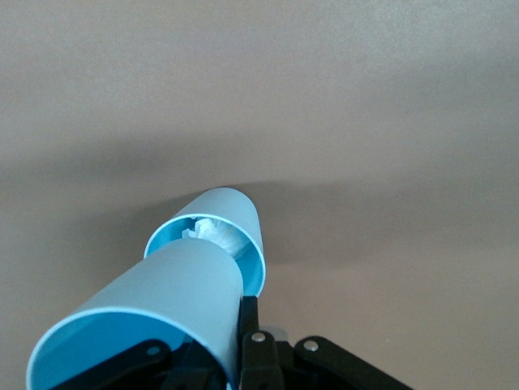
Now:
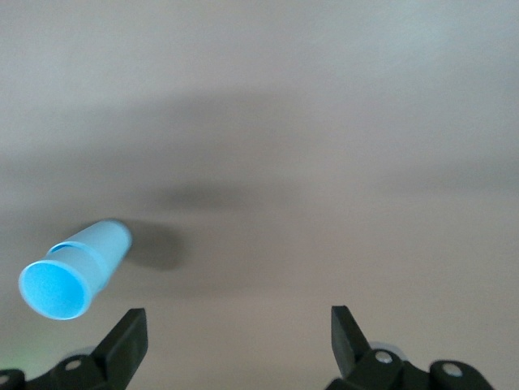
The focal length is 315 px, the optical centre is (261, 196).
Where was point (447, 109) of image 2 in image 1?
out of view
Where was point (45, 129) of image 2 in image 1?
[112, 33]
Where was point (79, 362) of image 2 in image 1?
on the gripper
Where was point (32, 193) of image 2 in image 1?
[88, 163]
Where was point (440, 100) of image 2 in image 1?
out of view
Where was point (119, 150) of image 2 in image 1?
[250, 53]
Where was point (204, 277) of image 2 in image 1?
[387, 271]
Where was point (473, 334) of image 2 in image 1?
out of view
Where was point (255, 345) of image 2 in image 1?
[461, 375]
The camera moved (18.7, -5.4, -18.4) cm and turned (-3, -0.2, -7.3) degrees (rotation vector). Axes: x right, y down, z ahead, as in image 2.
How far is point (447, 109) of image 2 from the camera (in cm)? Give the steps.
In image 1: out of view, so can't triangulate
Depth by eye ~ 34.0 cm
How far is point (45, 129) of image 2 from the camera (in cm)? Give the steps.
In image 1: (112, 33)
Lens distortion: small
With the camera's turn undone = (112, 33) rotated by (3, 0.2, 7.3) degrees = (132, -7)
Disparity in y = -7 - 129 = -136 px
Pixels from centre = -7 - 196 = -203 px
Depth = (focal length * move down - pixels from centre * move ahead) / disparity = (315 * (-5.4) - (-203) * (-18.4)) / (-136) = (-1701 - 3735.2) / (-136) = -5436.2 / (-136) = 40.0 cm
